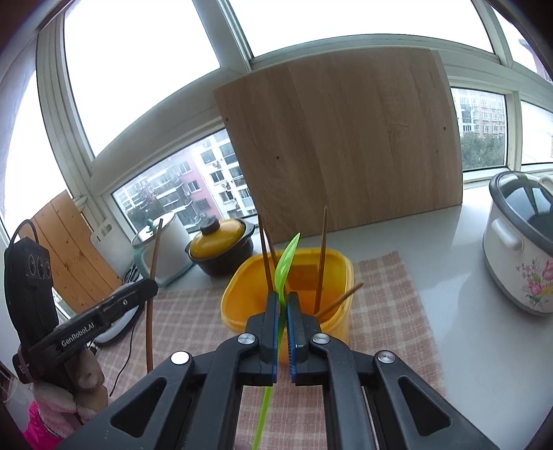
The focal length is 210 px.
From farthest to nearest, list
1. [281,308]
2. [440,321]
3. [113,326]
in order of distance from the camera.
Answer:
[113,326] > [440,321] > [281,308]

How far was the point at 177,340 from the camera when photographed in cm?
38.2

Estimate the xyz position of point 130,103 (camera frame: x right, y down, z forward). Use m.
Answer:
(-0.459, -0.426, 0.434)

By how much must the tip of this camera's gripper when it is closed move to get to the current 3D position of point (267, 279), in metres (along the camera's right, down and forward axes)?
(-0.015, 0.015, 0.153)

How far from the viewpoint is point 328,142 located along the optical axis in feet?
1.340

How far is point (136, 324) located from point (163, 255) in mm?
215

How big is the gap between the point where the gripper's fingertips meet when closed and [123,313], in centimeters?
13.4

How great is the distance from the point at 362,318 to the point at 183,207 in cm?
65.1

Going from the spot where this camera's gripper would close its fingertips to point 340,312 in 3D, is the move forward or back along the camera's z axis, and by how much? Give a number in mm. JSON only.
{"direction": "forward", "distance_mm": 50}

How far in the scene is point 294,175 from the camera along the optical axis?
457mm

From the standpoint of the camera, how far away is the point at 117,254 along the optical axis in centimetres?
67.5

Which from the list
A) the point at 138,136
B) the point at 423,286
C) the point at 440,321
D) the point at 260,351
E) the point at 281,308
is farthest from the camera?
the point at 138,136

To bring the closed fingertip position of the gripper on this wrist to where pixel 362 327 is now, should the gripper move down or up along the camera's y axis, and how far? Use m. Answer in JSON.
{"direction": "down", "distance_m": 0.098}

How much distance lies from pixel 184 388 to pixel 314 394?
0.835ft

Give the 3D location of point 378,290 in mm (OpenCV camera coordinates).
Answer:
(175, 85, 333)

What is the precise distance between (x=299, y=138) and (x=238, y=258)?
29.9 cm

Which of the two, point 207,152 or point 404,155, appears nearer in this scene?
point 404,155

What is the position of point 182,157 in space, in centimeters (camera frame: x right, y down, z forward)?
(-29.7, -26.0, 58.0)

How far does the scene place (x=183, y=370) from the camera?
59 millimetres

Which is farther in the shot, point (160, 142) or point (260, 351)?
point (160, 142)

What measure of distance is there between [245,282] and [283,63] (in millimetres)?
432

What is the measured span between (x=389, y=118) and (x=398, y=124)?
0.083ft

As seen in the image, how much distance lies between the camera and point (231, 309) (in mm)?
242

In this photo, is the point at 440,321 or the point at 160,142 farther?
the point at 160,142

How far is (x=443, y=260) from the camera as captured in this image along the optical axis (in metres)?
0.319

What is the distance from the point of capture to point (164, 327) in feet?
1.384

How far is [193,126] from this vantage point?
447mm
